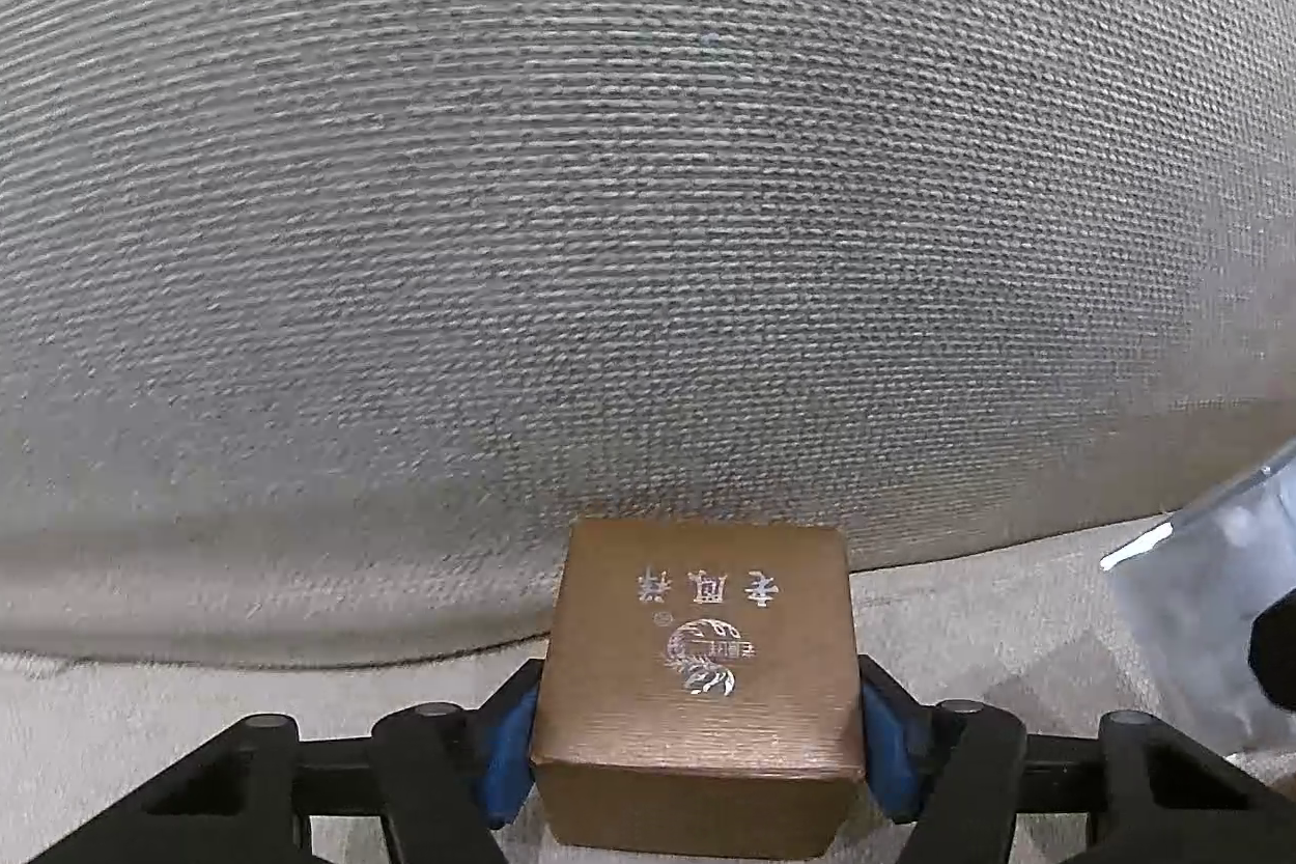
The brown cardboard box located at (699, 722) has a width of 2.0 inches.
The picture puts the backrest at a depth of 4.1 inches.
The distance between the lens and the brown cardboard box located at (699, 722) is 4.6 inches.
